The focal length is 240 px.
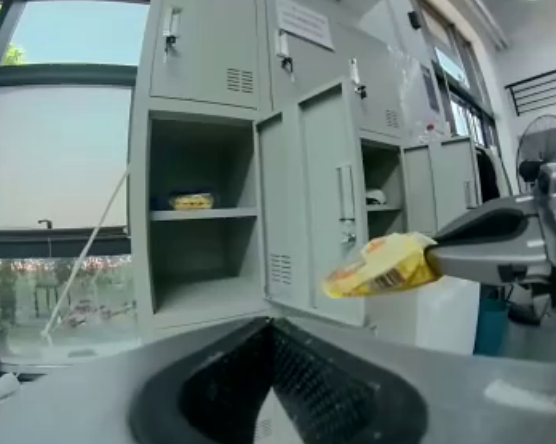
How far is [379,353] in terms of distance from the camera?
74 mm

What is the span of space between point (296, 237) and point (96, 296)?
111.4 cm

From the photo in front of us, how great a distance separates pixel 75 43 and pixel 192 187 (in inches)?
43.59

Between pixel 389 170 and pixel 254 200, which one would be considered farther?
pixel 389 170

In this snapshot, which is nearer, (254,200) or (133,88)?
(254,200)

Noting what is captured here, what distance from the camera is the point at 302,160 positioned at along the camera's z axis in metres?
0.436

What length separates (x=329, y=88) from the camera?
0.373 m

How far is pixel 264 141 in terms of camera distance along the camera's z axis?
52.6 cm

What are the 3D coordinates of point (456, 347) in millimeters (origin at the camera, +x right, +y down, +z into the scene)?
(833, 605, 942)

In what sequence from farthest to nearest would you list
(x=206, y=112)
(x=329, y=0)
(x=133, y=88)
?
(x=329, y=0), (x=133, y=88), (x=206, y=112)

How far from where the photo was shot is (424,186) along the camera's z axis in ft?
2.540

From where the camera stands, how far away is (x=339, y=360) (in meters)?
0.073

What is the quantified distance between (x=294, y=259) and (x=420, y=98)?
3.716 ft

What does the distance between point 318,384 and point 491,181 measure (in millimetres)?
2719

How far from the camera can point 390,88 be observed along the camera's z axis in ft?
2.596

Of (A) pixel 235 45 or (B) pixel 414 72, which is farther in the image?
(B) pixel 414 72

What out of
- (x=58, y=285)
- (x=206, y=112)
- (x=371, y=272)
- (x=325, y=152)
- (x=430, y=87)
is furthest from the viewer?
(x=430, y=87)

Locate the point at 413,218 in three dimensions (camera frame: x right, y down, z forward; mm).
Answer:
(485, -7, 811)

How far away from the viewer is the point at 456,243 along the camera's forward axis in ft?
0.618

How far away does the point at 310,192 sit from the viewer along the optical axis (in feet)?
1.443

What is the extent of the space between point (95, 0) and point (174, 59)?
131.6 cm

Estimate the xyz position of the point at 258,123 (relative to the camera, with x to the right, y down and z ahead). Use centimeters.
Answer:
(-4.5, -22.5, 52.0)

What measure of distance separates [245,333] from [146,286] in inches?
16.00
